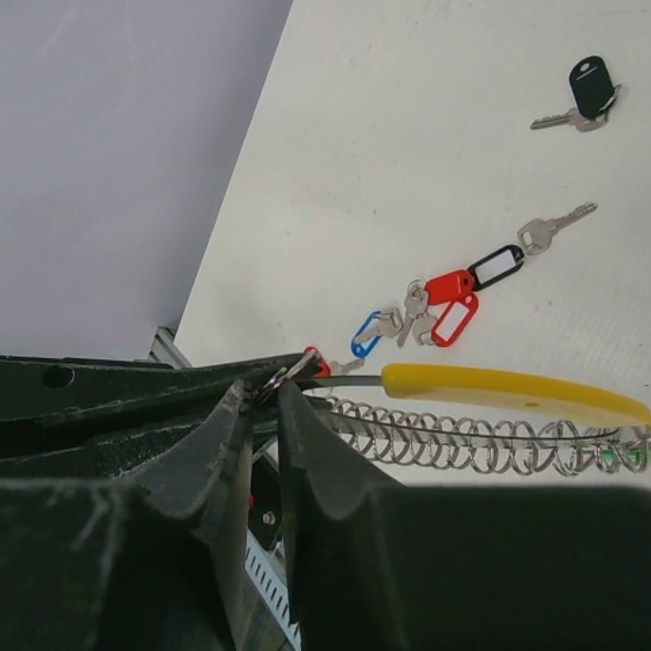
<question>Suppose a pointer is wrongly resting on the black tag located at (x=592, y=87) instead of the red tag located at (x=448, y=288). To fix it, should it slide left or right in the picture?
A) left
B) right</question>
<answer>A) left</answer>
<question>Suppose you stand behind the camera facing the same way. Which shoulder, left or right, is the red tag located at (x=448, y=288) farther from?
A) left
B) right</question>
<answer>A) left</answer>
